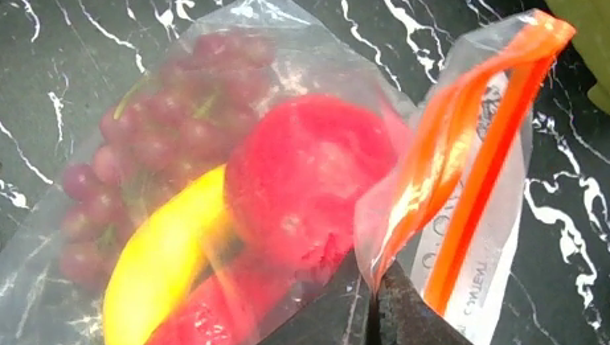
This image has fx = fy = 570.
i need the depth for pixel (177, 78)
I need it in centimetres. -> roughly 34.6 cm
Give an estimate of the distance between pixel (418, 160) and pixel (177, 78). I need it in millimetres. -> roughly 248 mm
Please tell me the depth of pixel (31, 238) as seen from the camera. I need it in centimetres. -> roughly 31.1 cm
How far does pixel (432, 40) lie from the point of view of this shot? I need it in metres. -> roughly 0.399 m
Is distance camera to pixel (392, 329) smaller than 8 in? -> yes
